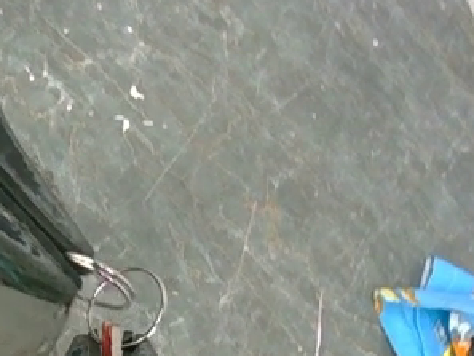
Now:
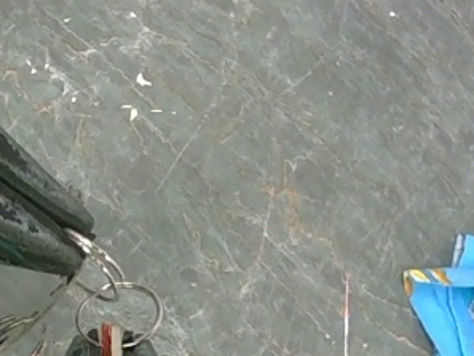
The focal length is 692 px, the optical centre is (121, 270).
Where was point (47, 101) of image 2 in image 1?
[43, 108]
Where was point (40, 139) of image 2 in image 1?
[35, 145]
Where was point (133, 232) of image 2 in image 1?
[119, 239]
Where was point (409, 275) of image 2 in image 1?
[380, 294]
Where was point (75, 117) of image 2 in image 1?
[70, 125]
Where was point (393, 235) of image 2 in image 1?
[366, 255]
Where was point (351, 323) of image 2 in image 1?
[323, 337]
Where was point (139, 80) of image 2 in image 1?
[133, 93]
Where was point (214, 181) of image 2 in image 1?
[200, 194]
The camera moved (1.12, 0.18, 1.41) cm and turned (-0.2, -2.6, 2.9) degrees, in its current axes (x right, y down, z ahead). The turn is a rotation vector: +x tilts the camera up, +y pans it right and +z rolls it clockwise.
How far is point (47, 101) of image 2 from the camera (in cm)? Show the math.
In image 1: (43, 108)
Lens distortion: small
Corrected for the turn = (43, 108) rotated by (0.2, 2.6, -2.9) degrees = (66, 110)
Shift in x = 66 - 47 = 19 px
Pixels from centre = 66 - 121 = -55 px
Depth = (focal length · move right - pixels from centre · move ahead) / shift = (692 · 1.12 - (-55) · 1.41) / 19 = (775.04 - (-77.55)) / 19 = 852.59 / 19 = 44.9 cm
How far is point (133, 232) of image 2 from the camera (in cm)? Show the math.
In image 1: (119, 239)
Lens distortion: small
Corrected for the turn = (119, 239) rotated by (0.2, 2.6, -2.9) degrees = (149, 236)
Shift in x = 149 - 133 = 16 px
Pixels from centre = 149 - 121 = 28 px
Depth = (focal length · move right - pixels from centre · move ahead) / shift = (692 · 1.12 - 28 · 1.41) / 16 = (775.04 - 39.48) / 16 = 735.56 / 16 = 46.0 cm
